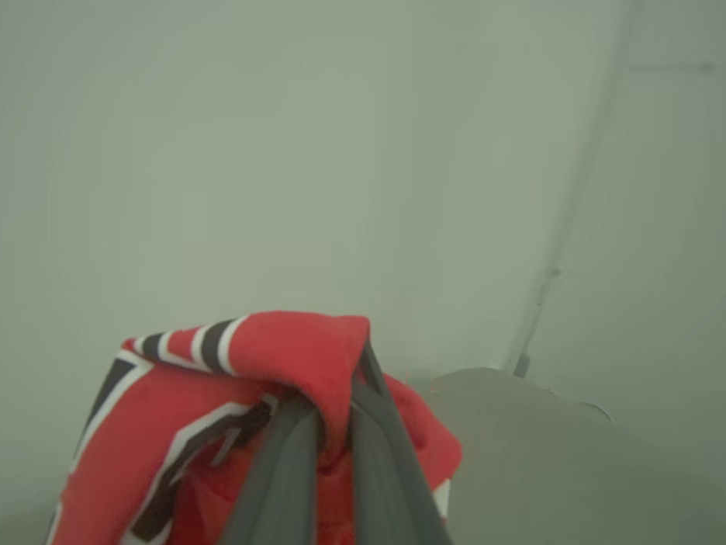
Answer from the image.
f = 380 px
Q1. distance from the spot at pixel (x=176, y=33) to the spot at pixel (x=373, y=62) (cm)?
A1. 22.4

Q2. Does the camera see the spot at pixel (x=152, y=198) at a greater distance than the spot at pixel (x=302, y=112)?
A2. No.

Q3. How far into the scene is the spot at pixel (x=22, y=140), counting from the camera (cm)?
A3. 29.5

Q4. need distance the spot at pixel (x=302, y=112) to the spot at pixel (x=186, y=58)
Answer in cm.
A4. 12.8

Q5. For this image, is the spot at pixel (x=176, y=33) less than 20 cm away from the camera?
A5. No.

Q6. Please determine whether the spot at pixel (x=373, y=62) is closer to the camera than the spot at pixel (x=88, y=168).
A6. No.

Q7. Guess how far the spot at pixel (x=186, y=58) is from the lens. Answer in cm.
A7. 34.8

